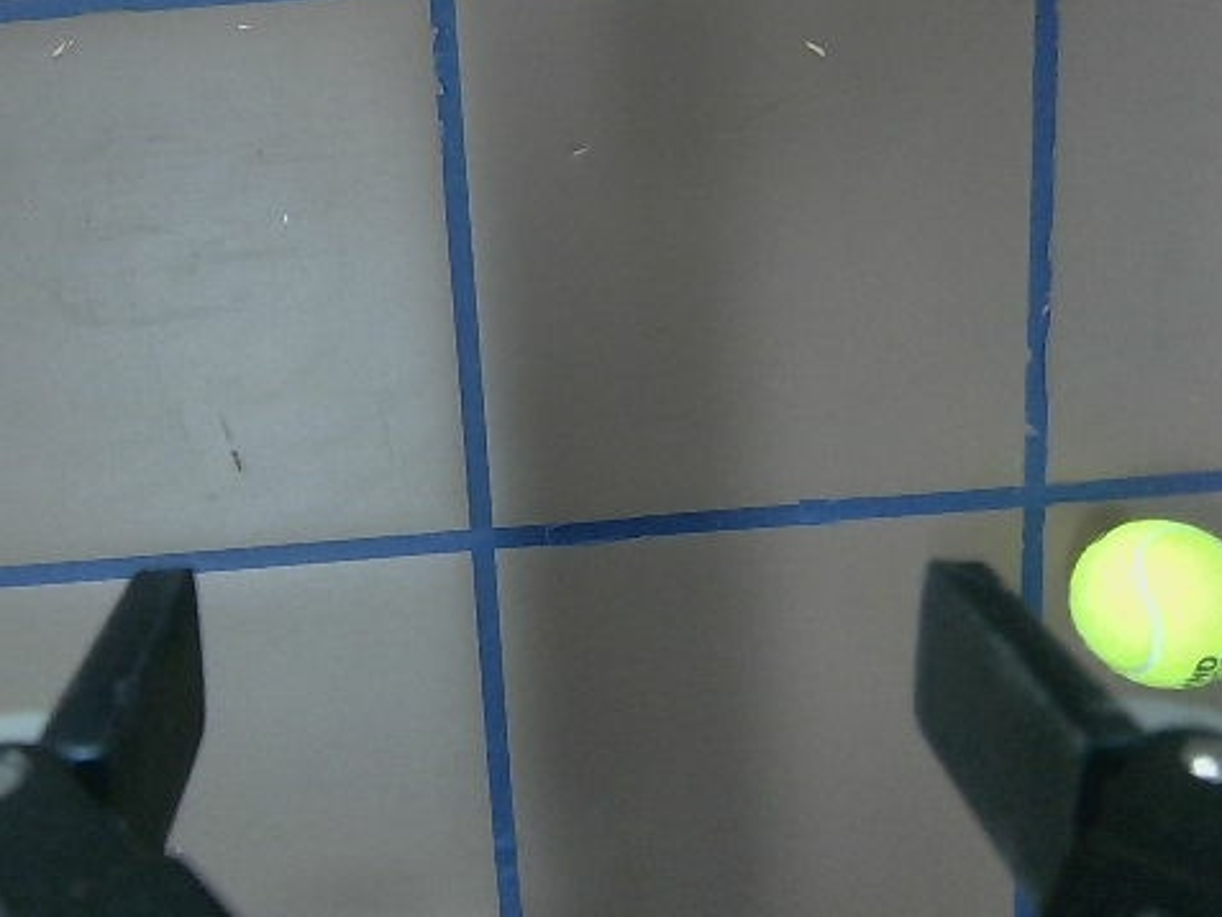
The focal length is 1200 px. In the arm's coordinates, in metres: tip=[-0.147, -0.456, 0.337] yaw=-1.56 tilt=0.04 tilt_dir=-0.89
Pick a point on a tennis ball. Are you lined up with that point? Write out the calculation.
Tennis ball: pixel (1164, 603)
Going straight down, the gripper lands at: (495, 241)
Error right in the picture ~ 0.259 m
Error up in the picture ~ -0.139 m
Picture right, in the arm's axes = (cos(yaw), sin(yaw)) = (cos(-1.56), sin(-1.56)) = (0.011, -1.000)
Picture up, in the arm's axes = (-sin(yaw), cos(yaw)) = (1.000, 0.011)
Move = error right * picture right + error up * picture up = 0.259 * (0.011, -1.000) + (-0.139) * (1.000, 0.011) = (-0.136, -0.261) m
Target = tip + move = (-0.147, -0.456) + (-0.136, -0.261) = (-0.283, -0.717) m
Length of the move = sqrt((-0.136)**2 + (-0.261)**2) = 0.294 m
Lined up (within 0.02 m)? 0.294 >= 0.02, so no
